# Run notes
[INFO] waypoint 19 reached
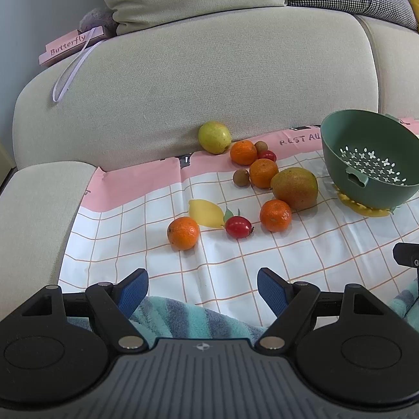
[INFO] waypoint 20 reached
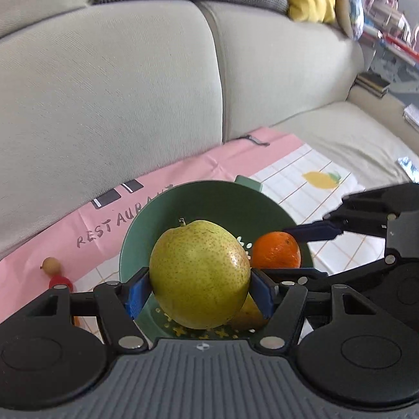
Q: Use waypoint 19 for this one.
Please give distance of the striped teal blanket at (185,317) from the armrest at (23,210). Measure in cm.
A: 41.1cm
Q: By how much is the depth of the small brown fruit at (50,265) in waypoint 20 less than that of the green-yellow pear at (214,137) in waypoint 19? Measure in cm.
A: 19.2cm
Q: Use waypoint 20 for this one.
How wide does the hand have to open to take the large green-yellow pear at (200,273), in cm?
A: 5.6cm
